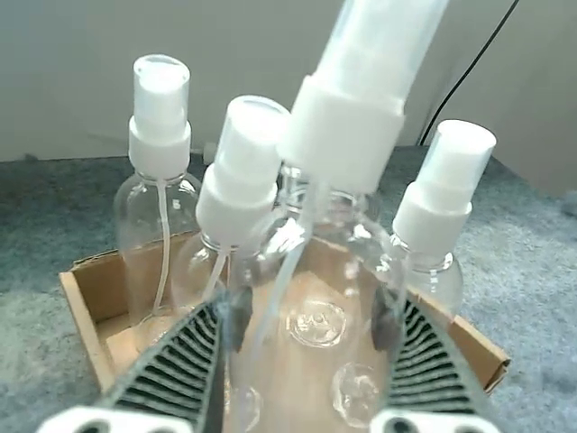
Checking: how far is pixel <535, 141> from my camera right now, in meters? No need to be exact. Pixel <535, 141> sits about 0.58 m away.
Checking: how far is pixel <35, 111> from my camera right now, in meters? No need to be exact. Pixel <35, 111> sits about 0.34 m away.
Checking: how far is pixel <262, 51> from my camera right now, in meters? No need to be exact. Pixel <262, 51> sits about 0.38 m away.
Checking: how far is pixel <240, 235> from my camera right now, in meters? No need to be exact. Pixel <240, 235> sits about 0.12 m away.
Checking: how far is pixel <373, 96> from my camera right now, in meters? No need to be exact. Pixel <373, 96> sits about 0.08 m away.
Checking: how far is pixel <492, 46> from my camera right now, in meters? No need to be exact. Pixel <492, 46> sits about 0.46 m away.
